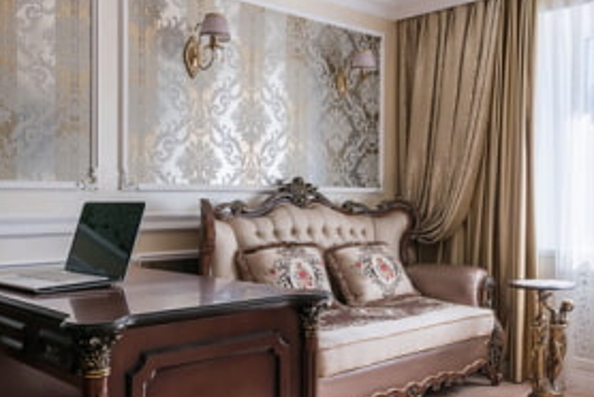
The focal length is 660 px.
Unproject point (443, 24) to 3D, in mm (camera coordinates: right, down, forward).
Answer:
(1049, -1243, 4641)

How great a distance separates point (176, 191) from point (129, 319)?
2038 mm

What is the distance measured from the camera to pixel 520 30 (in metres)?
4.20

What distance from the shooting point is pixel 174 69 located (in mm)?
3583

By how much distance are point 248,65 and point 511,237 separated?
1996 millimetres

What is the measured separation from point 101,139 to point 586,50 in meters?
2.84

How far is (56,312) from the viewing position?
172 cm

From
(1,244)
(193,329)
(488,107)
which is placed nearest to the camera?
(193,329)

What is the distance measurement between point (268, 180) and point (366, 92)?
3.61ft

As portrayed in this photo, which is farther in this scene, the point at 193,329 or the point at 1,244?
the point at 1,244

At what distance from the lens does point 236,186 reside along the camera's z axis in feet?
12.8

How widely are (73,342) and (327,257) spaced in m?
2.49

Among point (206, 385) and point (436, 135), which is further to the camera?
point (436, 135)

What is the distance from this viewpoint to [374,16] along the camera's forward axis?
15.6ft

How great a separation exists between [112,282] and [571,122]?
2.97m

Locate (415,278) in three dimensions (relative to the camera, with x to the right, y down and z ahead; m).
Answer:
(0.77, 0.51, 4.23)

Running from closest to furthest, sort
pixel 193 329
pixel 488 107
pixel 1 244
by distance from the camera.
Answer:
pixel 193 329 < pixel 1 244 < pixel 488 107

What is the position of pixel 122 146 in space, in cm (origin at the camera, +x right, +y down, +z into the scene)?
(-88, -27, 338)

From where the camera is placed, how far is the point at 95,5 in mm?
3280

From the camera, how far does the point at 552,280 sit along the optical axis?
3802mm

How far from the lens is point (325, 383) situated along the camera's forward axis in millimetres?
3023

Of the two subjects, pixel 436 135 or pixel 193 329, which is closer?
pixel 193 329

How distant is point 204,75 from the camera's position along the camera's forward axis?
371 centimetres
